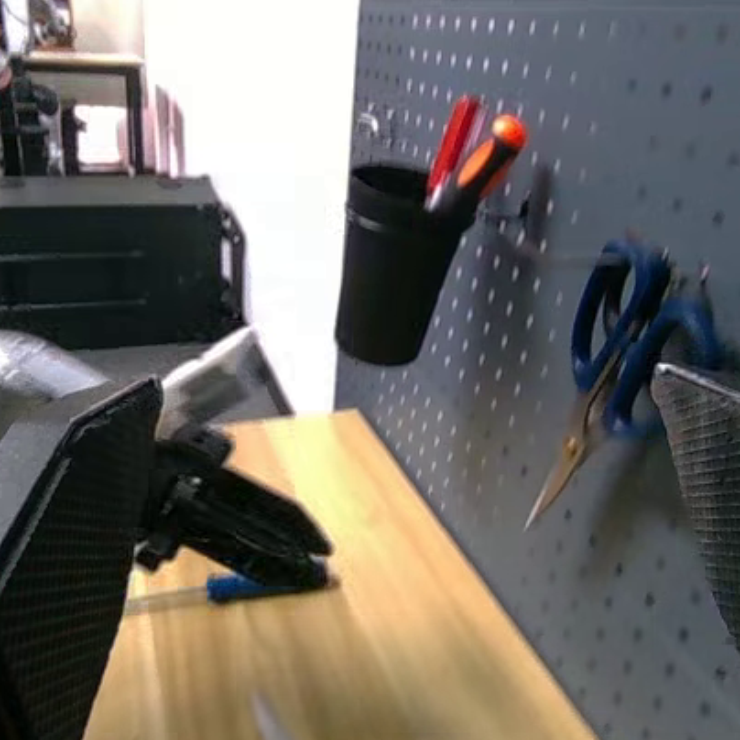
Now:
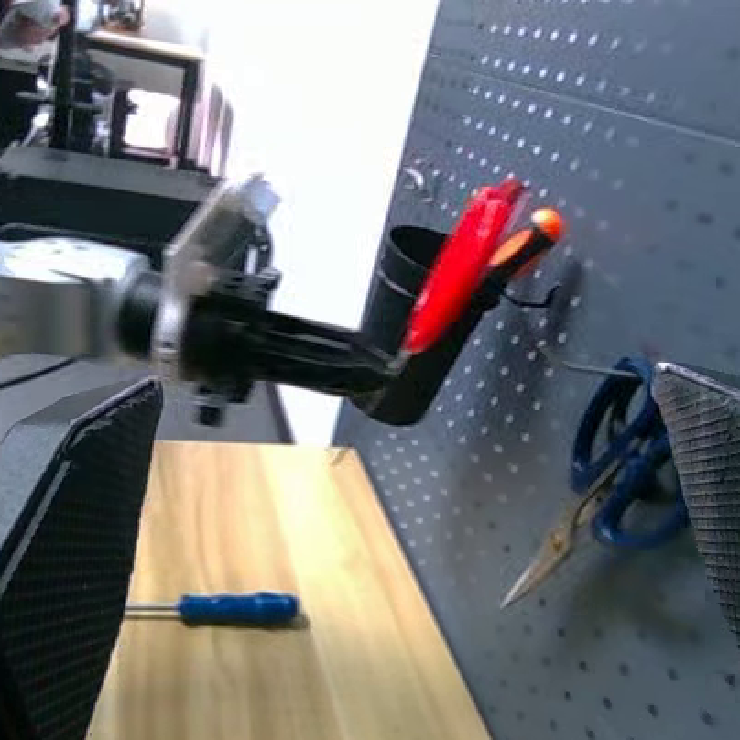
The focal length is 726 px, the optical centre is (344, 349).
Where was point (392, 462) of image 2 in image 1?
[397, 413]
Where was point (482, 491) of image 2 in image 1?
[490, 419]
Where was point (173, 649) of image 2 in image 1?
[207, 627]
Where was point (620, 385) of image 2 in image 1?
[608, 274]
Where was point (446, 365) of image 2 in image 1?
[432, 297]
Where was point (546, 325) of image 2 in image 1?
[525, 237]
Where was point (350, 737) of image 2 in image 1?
[400, 684]
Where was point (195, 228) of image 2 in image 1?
moved
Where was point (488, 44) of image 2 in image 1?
out of view
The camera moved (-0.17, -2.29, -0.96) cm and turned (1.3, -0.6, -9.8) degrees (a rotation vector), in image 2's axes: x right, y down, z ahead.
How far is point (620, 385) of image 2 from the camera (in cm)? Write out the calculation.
Match in image 1: (608, 274)
Lens distortion: small
Corrected for the turn = (608, 274) rotated by (-1.3, 0.6, 9.8) degrees = (624, 337)
Disparity in y = 337 - 385 = -48 px
Pixels from centre = 337 - 349 = -12 px
Depth = (focal length × move down - pixels from centre × move ahead) / disparity = (726 × (-2.29) - (-12) × (-0.96)) / (-48) = (-1662.54 - 11.52) / (-48) = -1674.06 / (-48) = 34.9 cm
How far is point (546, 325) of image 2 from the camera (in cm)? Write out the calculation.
Match in image 1: (525, 237)
Lens distortion: small
Corrected for the turn = (525, 237) rotated by (-1.3, 0.6, 9.8) degrees = (548, 286)
Disparity in y = 286 - 325 = -39 px
Pixels from centre = 286 - 349 = -63 px
Depth = (focal length × move down - pixels from centre × move ahead) / disparity = (726 × (-2.29) - (-63) × (-0.96)) / (-39) = (-1662.54 - 60.48) / (-39) = -1723.02 / (-39) = 44.2 cm
